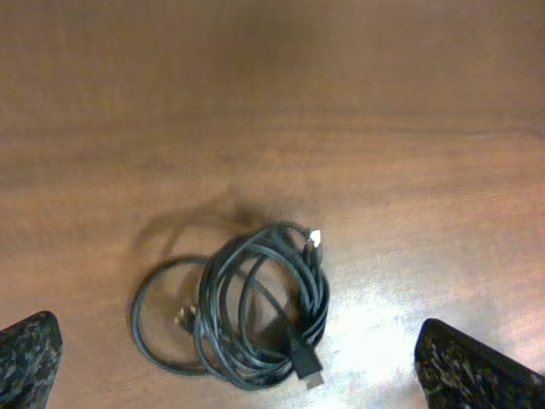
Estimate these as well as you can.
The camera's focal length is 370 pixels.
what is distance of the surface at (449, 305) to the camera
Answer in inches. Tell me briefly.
The camera is 17.2 inches from the surface at (449, 305).

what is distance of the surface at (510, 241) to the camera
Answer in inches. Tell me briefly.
The camera is 19.5 inches from the surface at (510, 241).

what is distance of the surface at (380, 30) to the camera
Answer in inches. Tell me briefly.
The camera is 17.0 inches from the surface at (380, 30).

